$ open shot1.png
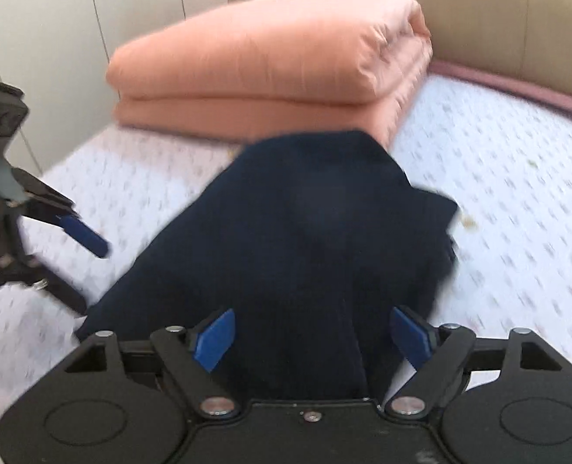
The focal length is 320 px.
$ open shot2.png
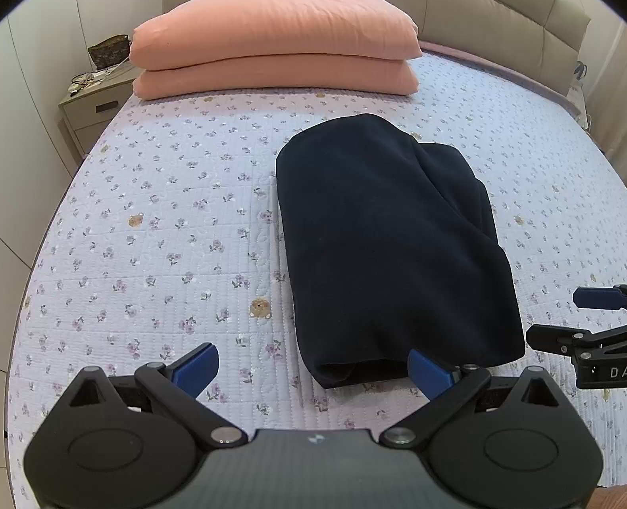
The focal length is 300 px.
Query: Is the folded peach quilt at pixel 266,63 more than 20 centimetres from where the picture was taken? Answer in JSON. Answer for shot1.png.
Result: {"answer": true}
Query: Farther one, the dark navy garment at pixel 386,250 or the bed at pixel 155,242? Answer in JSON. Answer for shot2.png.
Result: {"answer": "bed"}
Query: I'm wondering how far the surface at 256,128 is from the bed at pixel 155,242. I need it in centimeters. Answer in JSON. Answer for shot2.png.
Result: {"answer_cm": 23.3}
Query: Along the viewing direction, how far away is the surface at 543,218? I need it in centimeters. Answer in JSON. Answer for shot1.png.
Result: {"answer_cm": 32.5}
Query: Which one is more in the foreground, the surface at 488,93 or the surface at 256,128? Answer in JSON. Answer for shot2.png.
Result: {"answer": "surface at 256,128"}
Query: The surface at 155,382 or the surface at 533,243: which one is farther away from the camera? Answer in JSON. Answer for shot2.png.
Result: {"answer": "surface at 533,243"}
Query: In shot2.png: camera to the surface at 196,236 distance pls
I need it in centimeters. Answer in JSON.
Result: {"answer_cm": 31.3}
